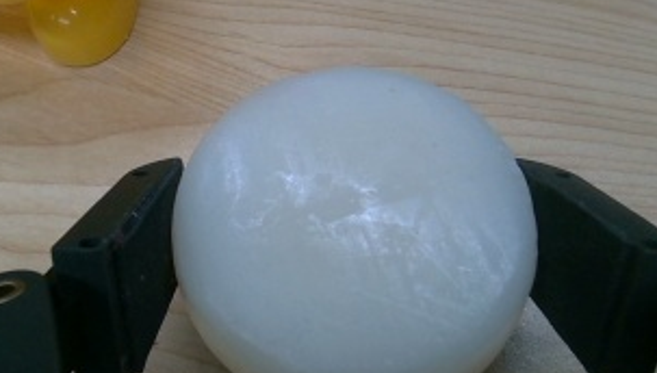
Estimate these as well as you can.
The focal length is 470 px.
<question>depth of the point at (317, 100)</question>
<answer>about 8.1 centimetres</answer>
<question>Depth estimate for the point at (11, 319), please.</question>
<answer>about 5.7 centimetres</answer>
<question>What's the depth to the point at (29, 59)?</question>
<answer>about 14.1 centimetres</answer>
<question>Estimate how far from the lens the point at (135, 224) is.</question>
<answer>about 7.2 centimetres</answer>
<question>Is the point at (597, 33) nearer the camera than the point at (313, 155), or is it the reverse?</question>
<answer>the point at (313, 155)</answer>
